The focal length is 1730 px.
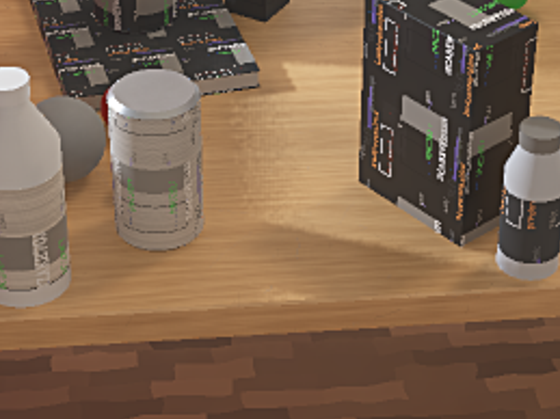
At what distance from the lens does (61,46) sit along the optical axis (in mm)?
1486

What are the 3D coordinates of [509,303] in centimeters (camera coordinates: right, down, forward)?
(16.6, 6.8, 125.1)

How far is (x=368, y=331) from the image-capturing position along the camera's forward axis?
2.170 m

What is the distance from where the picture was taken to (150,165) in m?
1.229

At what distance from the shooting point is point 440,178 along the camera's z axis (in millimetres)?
1270

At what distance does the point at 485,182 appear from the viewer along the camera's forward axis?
1.266m

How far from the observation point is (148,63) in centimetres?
146.3

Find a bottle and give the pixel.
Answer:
(18, 195)

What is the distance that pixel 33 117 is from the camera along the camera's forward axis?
1.163m

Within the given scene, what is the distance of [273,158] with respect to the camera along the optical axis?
1.378 meters
